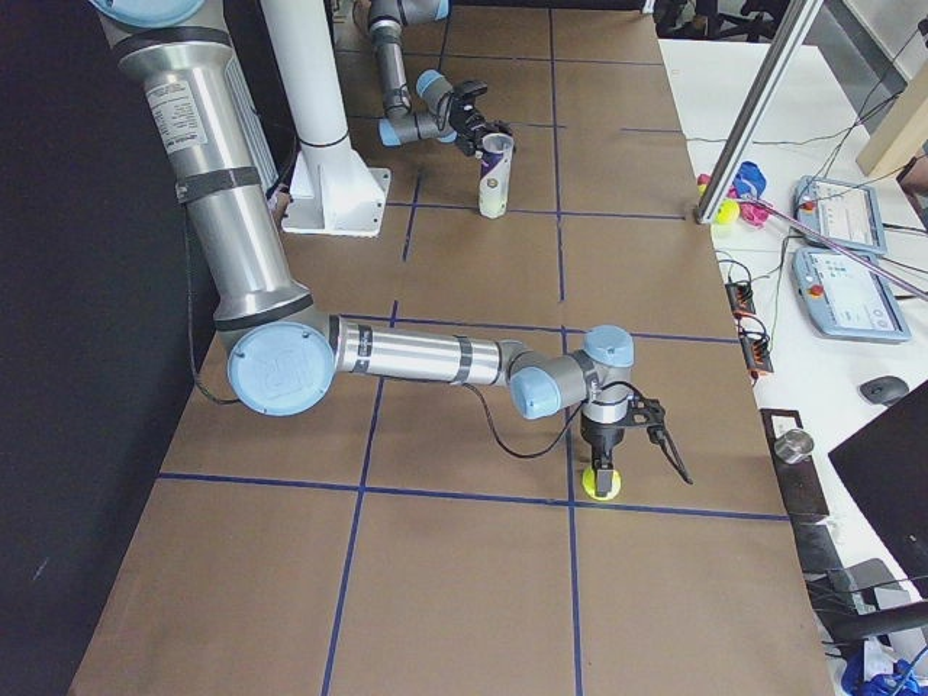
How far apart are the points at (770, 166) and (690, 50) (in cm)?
75.1
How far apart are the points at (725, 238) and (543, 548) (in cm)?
109.4
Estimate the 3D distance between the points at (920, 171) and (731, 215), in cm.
80.6
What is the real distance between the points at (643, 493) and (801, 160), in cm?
140.7
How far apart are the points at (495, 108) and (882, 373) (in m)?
1.328
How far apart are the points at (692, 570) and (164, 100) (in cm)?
103.8
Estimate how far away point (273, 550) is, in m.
0.961
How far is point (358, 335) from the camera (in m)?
0.801
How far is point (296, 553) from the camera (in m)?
0.958
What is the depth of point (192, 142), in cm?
55.9
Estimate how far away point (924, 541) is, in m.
0.853
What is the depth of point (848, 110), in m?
1.943
